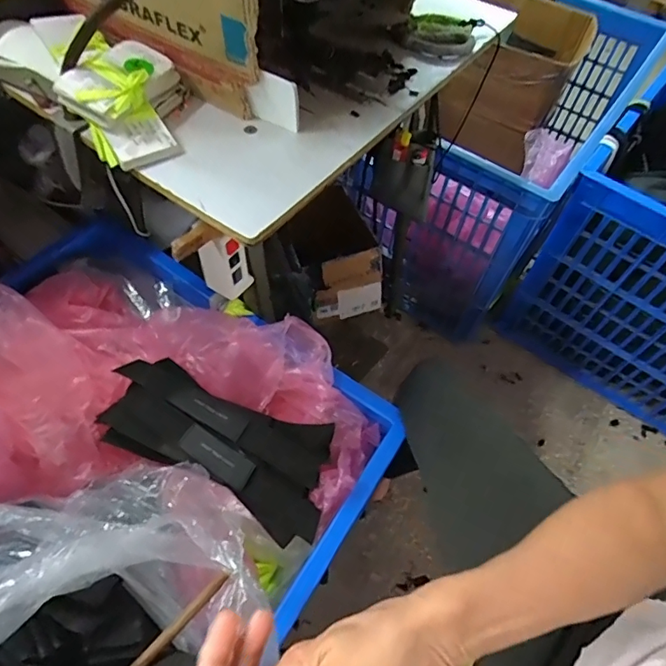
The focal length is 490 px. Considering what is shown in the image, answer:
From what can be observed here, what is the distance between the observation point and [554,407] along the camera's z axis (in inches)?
45.01

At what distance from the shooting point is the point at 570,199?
0.90 meters

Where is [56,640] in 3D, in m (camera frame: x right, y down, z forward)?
(-0.240, 0.267, 0.423)

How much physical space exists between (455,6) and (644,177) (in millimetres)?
480

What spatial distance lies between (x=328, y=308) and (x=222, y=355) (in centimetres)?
40.0

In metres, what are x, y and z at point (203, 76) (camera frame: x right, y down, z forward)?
(-0.142, -0.281, 0.535)

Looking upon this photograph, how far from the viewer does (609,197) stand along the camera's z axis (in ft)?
2.80

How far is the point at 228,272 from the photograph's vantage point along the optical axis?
0.60 m

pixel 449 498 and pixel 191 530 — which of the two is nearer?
pixel 191 530

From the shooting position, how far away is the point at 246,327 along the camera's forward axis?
672 mm

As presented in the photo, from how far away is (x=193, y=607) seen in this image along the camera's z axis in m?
0.47

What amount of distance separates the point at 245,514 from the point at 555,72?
3.778ft

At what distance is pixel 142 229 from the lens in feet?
2.63

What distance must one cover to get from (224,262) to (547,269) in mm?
749

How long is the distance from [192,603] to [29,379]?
1.174ft

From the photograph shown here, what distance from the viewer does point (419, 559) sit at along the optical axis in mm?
945

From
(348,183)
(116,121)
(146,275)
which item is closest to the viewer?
(116,121)

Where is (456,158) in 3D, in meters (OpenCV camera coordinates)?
(0.222, -0.314, 0.879)

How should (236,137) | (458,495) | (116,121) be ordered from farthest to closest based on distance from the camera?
(458,495)
(236,137)
(116,121)

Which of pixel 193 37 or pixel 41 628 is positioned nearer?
pixel 41 628

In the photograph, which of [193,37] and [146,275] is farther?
[146,275]

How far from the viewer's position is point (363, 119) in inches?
22.38

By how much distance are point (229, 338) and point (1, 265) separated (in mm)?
447
